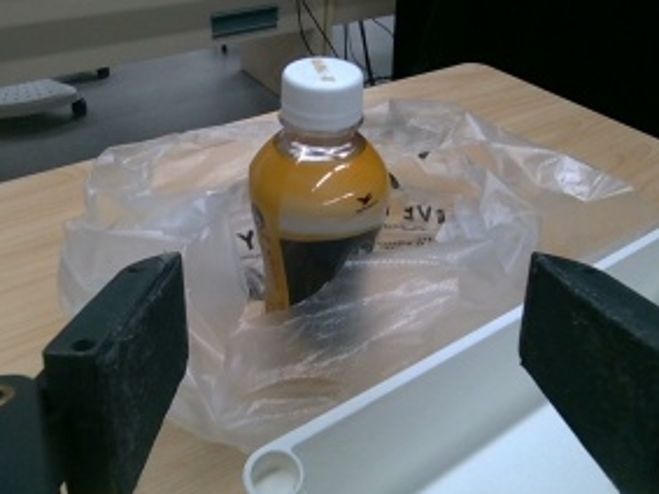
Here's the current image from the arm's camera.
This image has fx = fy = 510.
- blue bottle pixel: Blue bottle not found.
